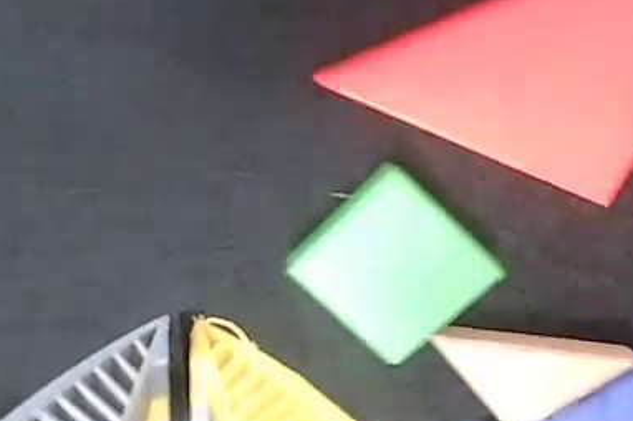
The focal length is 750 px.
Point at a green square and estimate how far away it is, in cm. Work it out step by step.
Location: (396, 262)
Opposite edges: (334, 209), (449, 324)
Apparent size = √((449 - 334)² + (324 - 209)²) = 163 px
Real size ≈ 3.8 cm
Depth = focal length × real size / apparent size = 750 × 3.8 / 163 = 17.5 cm
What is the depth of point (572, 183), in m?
0.161
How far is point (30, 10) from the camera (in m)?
0.168
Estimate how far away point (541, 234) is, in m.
0.174
